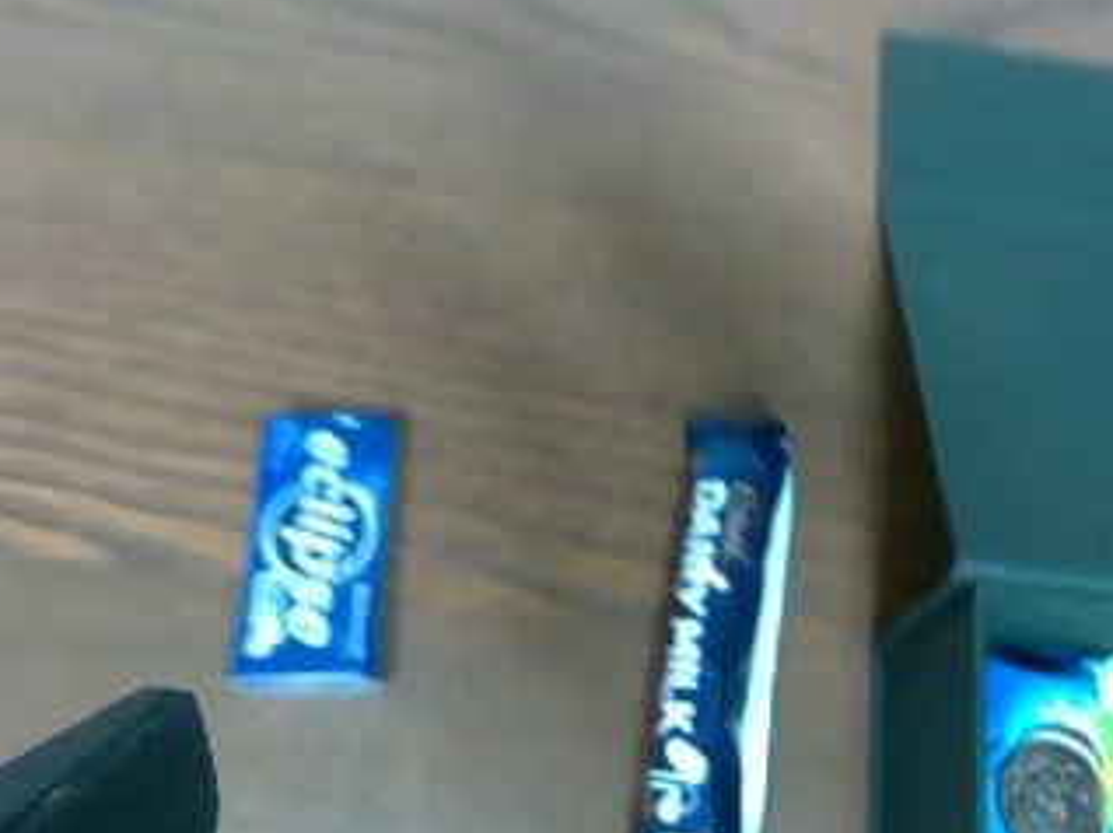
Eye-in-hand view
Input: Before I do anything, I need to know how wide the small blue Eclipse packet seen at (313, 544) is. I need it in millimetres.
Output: Best guess: 40 millimetres.
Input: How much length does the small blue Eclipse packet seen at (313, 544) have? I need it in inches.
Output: It's about 3.1 inches long.
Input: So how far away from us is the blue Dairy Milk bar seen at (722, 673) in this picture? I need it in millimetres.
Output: About 315 millimetres from the camera.
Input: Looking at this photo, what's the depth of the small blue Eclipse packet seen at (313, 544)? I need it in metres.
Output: It's roughly 0.318 metres from the lens.
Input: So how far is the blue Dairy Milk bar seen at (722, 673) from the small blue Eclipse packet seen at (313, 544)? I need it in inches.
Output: I get 4.7 inches.
